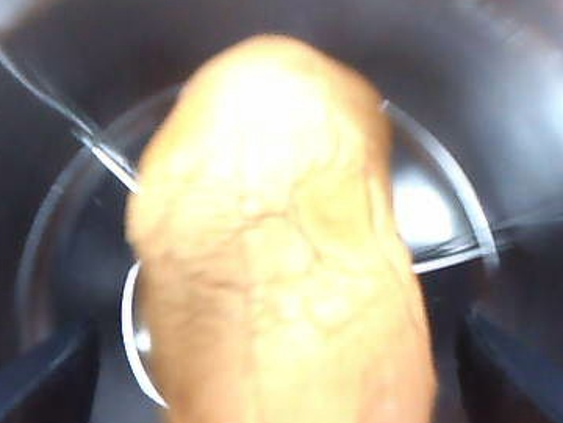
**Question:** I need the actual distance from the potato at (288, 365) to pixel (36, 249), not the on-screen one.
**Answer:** It comes to 0.075 m.

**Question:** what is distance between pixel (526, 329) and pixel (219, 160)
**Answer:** Around 0.083 m.

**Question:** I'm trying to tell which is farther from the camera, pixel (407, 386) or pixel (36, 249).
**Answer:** Pixel (36, 249).

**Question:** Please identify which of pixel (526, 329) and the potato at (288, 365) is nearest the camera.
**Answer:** The potato at (288, 365) is nearer.

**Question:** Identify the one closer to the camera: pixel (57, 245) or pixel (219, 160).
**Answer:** It looks like pixel (219, 160) is nearer.

